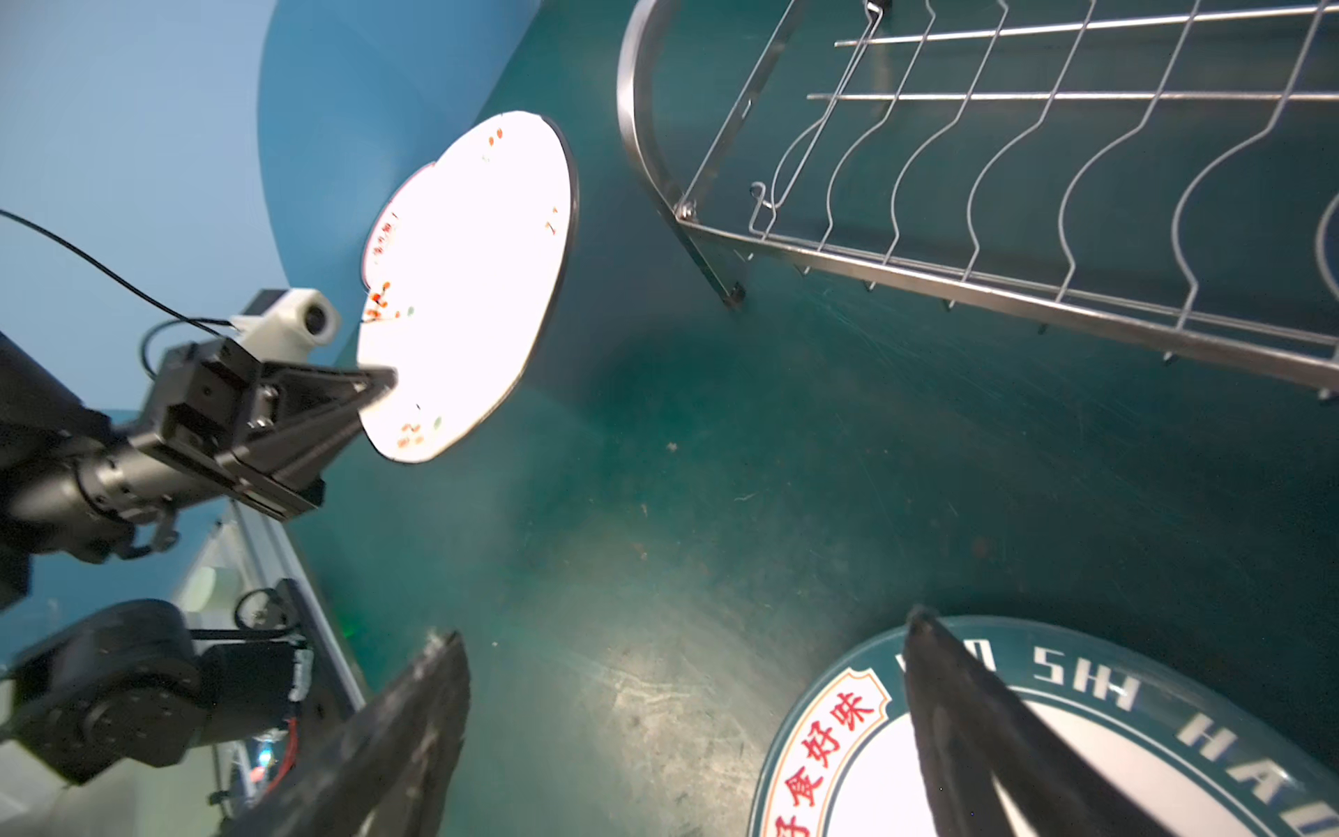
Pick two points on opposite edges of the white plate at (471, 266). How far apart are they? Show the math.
Actual size: about 19.7 cm
Edge pixels: (402, 461), (524, 112)
Size in pixels = sqrt((524 - 402)^2 + (461 - 112)^2) = 370 px
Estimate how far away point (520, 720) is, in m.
0.29
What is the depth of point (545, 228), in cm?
24.2
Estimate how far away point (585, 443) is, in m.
0.34
